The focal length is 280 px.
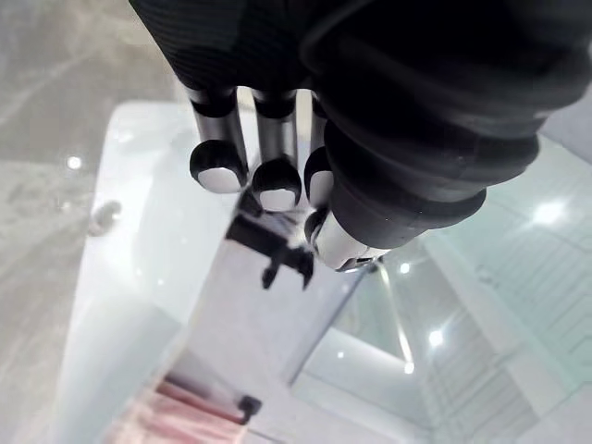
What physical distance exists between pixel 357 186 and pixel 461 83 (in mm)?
33

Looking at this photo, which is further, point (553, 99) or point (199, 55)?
point (199, 55)

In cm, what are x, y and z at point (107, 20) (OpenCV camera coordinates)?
(-6.6, -7.1, 9.2)

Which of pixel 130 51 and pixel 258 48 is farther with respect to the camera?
pixel 130 51

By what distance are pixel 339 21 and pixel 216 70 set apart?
0.044 meters

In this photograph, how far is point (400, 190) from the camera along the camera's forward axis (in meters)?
0.070

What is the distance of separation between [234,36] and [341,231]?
0.066 meters

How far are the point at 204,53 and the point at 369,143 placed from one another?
52 millimetres

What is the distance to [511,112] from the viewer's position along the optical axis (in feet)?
0.152

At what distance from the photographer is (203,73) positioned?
82mm

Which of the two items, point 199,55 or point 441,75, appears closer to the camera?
point 441,75

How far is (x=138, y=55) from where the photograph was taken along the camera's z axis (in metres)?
0.115

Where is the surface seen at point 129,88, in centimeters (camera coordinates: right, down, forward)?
(-7.6, -6.2, 12.0)

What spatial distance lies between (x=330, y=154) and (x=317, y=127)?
38mm

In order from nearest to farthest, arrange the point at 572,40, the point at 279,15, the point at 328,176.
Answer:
the point at 572,40 < the point at 279,15 < the point at 328,176

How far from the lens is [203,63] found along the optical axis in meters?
0.078

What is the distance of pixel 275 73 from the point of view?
76 mm

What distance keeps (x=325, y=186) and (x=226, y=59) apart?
54 mm

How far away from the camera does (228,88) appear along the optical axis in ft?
0.305

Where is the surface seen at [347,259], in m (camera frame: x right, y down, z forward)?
(0.018, 0.012, 0.115)

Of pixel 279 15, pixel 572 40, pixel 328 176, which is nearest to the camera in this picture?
pixel 572 40

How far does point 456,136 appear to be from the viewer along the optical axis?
5.3cm

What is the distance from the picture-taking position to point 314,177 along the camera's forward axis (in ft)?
0.358
